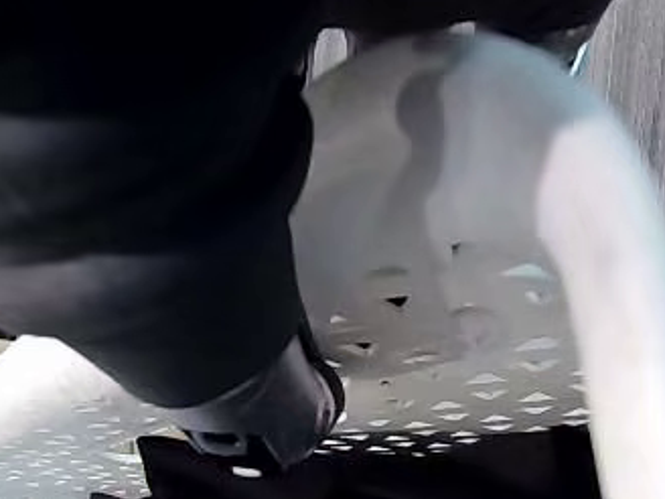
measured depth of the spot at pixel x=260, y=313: 0.069 meters
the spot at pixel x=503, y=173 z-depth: 0.074 meters
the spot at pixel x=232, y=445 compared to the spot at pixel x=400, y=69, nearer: The spot at pixel x=400, y=69
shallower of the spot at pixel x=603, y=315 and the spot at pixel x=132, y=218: The spot at pixel x=132, y=218
